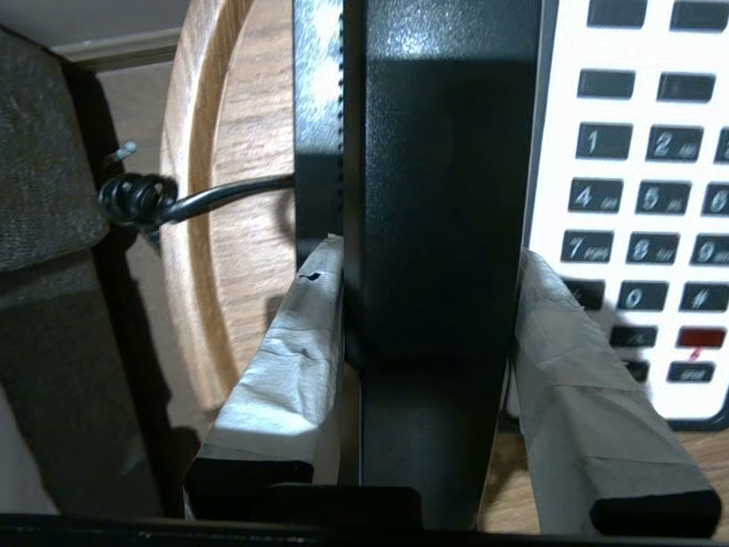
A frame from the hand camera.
Looking at the phone handset seen at column 434, row 204 and pixel column 708, row 397, the camera sits closer to the phone handset seen at column 434, row 204.
The keypad seen at column 659, row 189 sits 13.8 centimeters from the camera.
Between pixel column 124, row 275 and pixel column 56, row 453, the nearer to the camera turns out to be pixel column 56, row 453.
In camera coordinates, pixel column 149, row 327 has a depth of 82.5 centimeters.
The depth of pixel column 187, row 162 is 17.4 centimeters.
Of pixel column 144, row 292 and pixel column 377, row 36, the one in front from the camera's view is pixel column 377, row 36.
The keypad seen at column 659, row 189 lies at a distance from pixel column 144, row 292 of about 81.3 centimeters.
